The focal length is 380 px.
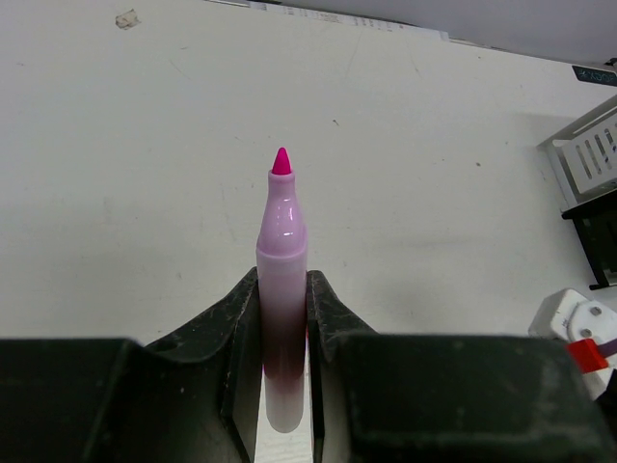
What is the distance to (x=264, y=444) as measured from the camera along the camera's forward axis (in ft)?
1.050

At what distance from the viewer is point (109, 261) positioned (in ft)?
1.100

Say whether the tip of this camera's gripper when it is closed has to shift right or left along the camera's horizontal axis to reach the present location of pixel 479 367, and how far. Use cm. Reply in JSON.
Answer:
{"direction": "right", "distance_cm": 2.1}

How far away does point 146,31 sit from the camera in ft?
1.413

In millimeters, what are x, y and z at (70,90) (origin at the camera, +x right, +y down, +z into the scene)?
(-234, -147, 380)

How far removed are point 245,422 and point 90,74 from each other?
428 mm

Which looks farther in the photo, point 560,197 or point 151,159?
point 560,197

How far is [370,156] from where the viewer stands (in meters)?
0.459

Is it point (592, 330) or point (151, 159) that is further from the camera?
point (151, 159)

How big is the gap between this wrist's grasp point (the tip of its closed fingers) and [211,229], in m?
0.239

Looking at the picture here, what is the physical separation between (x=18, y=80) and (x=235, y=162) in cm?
22.4

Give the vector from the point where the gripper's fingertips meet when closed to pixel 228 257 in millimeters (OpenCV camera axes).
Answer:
(-65, 4, 217)

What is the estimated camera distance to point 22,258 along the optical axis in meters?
0.316

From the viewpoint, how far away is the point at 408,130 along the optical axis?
49.2 cm

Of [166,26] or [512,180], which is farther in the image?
[512,180]

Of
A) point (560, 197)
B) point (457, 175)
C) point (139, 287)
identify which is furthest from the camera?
point (560, 197)

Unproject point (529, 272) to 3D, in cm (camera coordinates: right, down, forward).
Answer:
(28.4, 4.6, 46.7)

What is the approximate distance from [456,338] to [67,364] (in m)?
0.035

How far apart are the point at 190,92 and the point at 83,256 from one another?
21.0 cm

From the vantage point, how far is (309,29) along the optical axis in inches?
19.91

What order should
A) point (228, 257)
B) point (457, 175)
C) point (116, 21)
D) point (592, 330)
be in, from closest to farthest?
point (592, 330), point (228, 257), point (116, 21), point (457, 175)

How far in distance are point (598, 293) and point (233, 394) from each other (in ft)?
1.908

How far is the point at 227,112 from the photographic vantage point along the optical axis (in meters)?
0.423

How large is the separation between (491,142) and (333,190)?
0.873ft

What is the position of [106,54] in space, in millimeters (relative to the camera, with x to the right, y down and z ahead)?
(-211, -196, 406)

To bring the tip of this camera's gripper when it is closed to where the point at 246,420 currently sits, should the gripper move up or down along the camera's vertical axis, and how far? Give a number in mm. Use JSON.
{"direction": "down", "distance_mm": 25}

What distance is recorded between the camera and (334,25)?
52.2 centimetres
